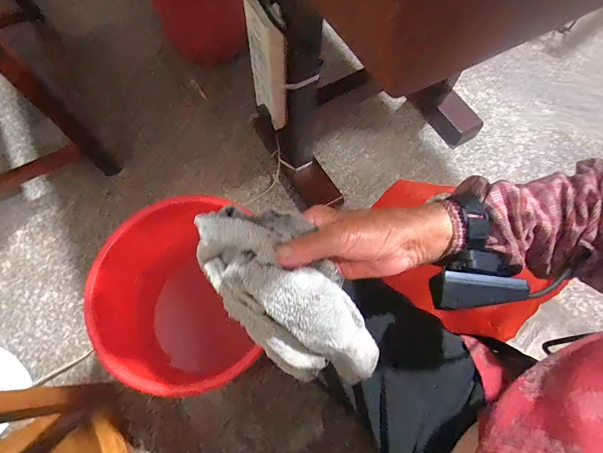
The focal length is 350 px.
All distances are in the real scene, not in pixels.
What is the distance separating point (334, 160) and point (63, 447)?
0.844 m

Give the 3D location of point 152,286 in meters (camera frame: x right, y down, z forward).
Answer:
(-0.264, 0.107, 0.616)

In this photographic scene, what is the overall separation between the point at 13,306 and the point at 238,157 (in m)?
0.618

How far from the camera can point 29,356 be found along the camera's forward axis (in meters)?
0.731

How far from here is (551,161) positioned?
0.971 m

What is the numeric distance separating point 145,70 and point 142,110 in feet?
0.314

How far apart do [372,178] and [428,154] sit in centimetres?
17.1

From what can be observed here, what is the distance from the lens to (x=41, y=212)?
857 millimetres

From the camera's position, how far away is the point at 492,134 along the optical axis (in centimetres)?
99.5

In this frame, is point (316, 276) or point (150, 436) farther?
point (150, 436)

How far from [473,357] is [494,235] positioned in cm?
16.6

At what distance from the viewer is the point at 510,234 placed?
0.295 metres

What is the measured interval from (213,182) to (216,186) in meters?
0.014

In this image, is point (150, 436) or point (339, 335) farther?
point (150, 436)

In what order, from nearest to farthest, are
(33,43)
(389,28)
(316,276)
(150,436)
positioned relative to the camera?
(389,28), (316,276), (150,436), (33,43)

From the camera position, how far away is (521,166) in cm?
95.9

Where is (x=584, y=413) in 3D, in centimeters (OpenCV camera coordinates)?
(17.2, 11.4, 21.5)

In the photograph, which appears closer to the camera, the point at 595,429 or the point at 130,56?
the point at 595,429

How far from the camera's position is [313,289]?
0.787 ft

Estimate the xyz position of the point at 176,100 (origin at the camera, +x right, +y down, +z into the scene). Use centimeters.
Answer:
(-31.9, -32.3, 89.1)

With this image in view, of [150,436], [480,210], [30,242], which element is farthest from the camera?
[30,242]

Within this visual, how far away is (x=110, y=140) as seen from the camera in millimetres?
905

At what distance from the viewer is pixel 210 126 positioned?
2.957ft
